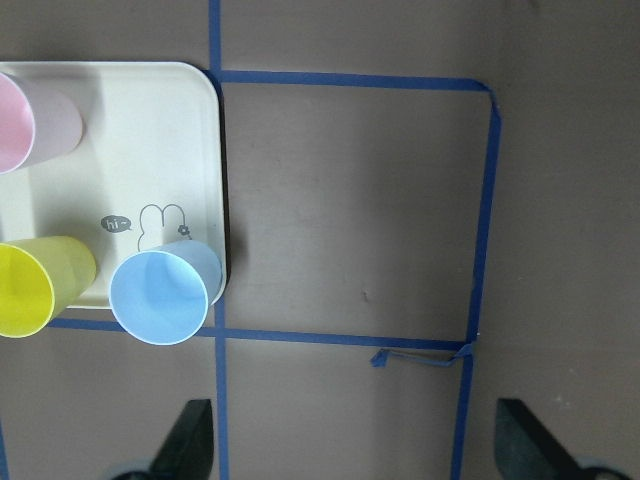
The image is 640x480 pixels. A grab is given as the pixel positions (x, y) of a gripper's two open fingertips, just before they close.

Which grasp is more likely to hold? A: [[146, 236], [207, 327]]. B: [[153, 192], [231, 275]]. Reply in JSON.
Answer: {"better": "A", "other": "slips"}

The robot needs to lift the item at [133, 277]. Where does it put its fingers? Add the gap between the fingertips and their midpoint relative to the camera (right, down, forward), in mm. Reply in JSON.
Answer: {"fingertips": [[138, 240], [216, 319]], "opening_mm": 90, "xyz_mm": [-118, 32, 380]}

